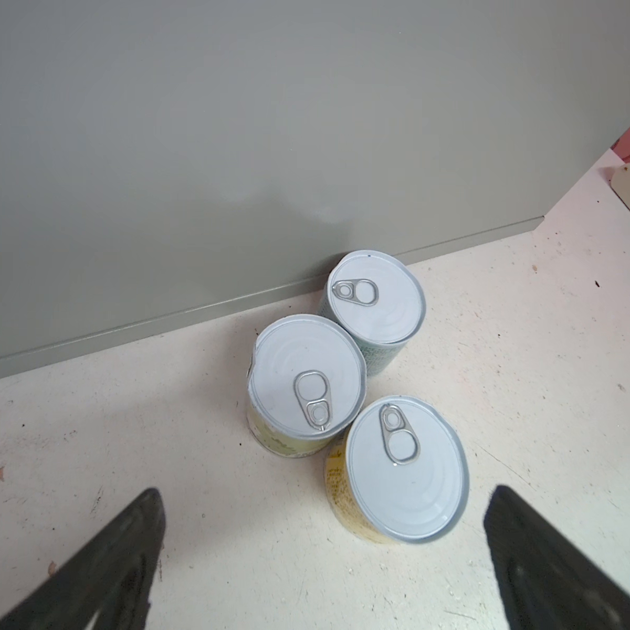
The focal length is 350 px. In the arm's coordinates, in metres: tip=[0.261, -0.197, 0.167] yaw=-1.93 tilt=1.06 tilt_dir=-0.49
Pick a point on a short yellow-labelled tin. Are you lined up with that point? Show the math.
Short yellow-labelled tin: at (406, 469)
Spot straight below the gripper: (266, 539)
Gap right in the image ≈ 0.072 m
Gap up in the image ≈ 0.030 m
Image right, in the arm's axes = (cos(yaw), sin(yaw)) = (cos(-1.93), sin(-1.93)) = (-0.352, -0.936)
Image up, in the arm's axes = (-sin(yaw), cos(yaw)) = (0.936, -0.352)
Move = gap right × image right + gap up × image up = 0.072 × (-0.352, -0.936) + 0.030 × (0.936, -0.352) = (0.003, -0.078) m
Target = tip + move = (0.261, -0.197) + (0.003, -0.078) = (0.264, -0.275) m
Distance to move = √(0.003² + (-0.078)²) = 0.078 m
Lined up (within 0.02 m)? 0.078 ≥ 0.02, so no
